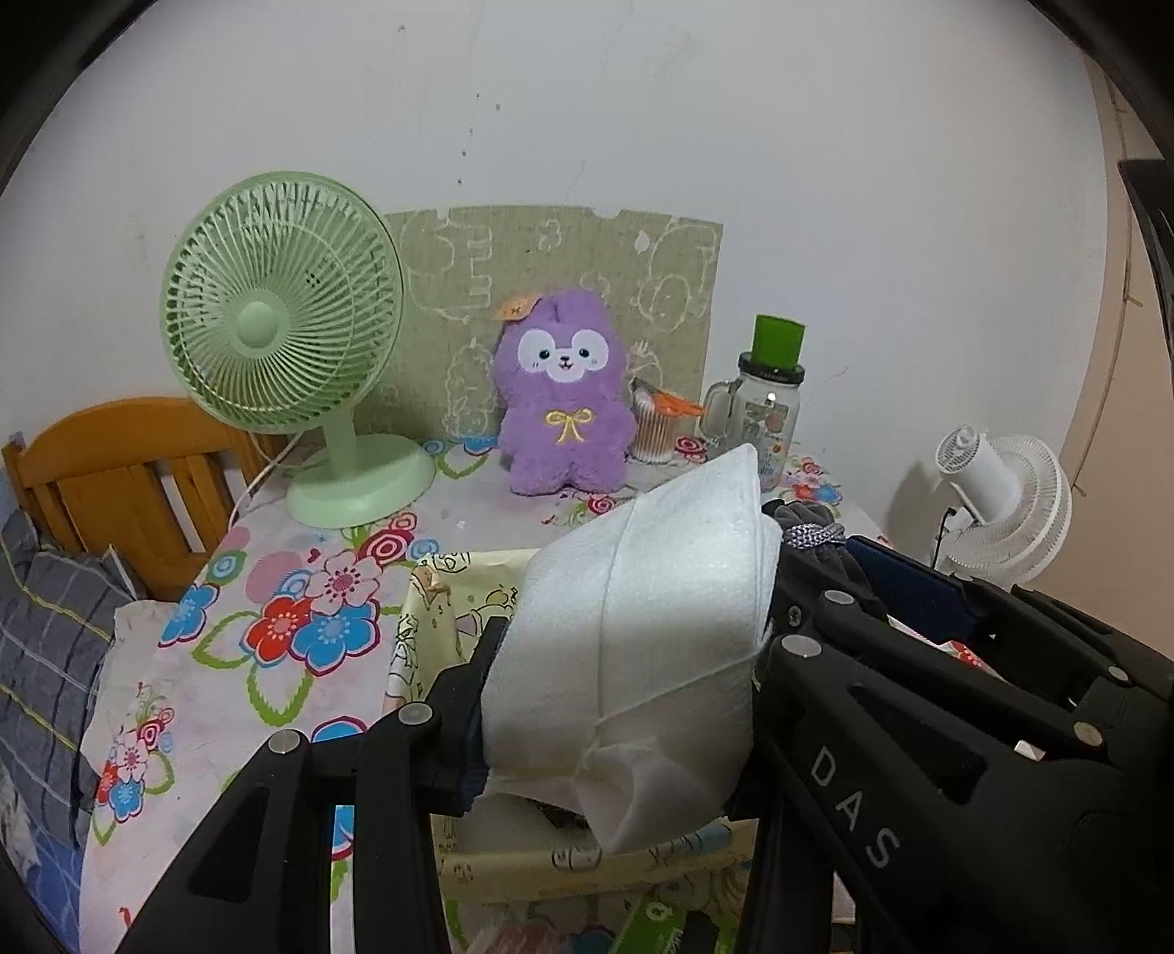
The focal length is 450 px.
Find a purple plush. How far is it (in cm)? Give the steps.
Pixel: (569, 428)
Endpoints: (504, 398), (622, 387)
Apparent size = √((622 − 504)² + (398 − 387)²) = 119 px
True size ≈ 11.8 cm
Distance from the camera = focal length × true size / apparent size = 450 × 11.8 / 119 = 44.6 cm
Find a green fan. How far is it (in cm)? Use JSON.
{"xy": [283, 289], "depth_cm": 22.8}
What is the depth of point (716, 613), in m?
0.072
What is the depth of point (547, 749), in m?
0.074
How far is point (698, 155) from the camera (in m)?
0.385
